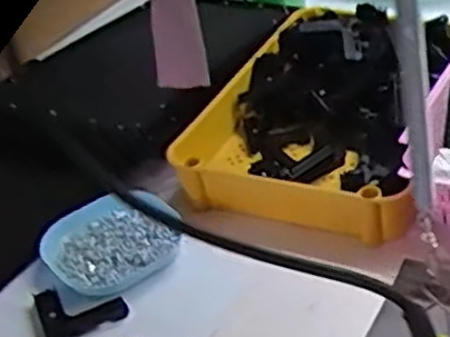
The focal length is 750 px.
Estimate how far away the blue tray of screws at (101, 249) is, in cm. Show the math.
Edges: (54, 276), (172, 209)
Physical span ≈ 14.0 cm
Span in the image = sqrt((172 - 54)^2 + (276 - 209)^2) = 136 px
Depth = focal length * physical span / span in the image = 750 * 14.0 / 136 = 77.2 cm
